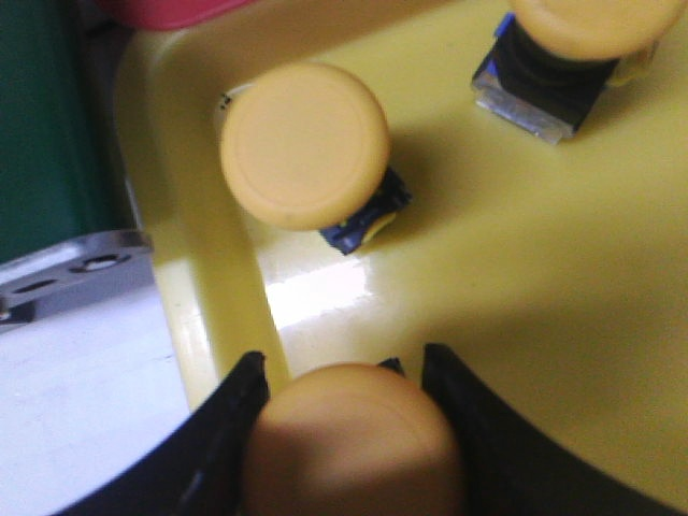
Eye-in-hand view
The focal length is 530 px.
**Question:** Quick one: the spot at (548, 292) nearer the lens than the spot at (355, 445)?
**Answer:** No.

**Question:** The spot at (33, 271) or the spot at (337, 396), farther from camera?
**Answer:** spot at (33, 271)

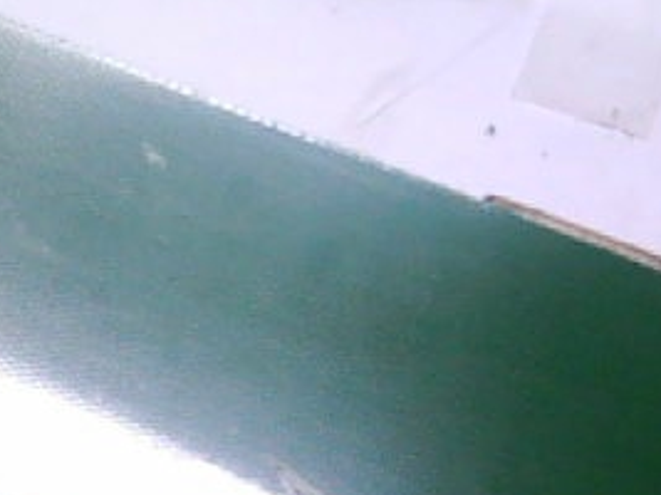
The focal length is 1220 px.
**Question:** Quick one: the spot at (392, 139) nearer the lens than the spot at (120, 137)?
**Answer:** No.

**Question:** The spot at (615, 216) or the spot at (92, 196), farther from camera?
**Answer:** spot at (615, 216)

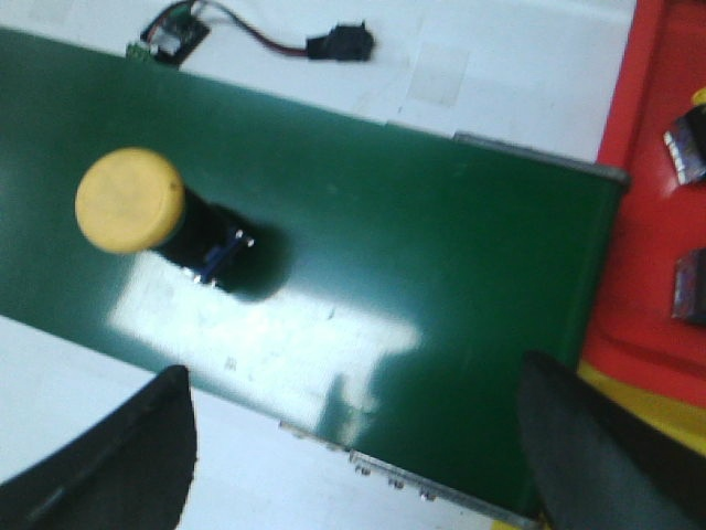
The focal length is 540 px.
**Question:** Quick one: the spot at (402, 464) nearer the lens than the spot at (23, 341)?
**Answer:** Yes.

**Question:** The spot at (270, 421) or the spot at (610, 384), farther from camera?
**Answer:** spot at (270, 421)

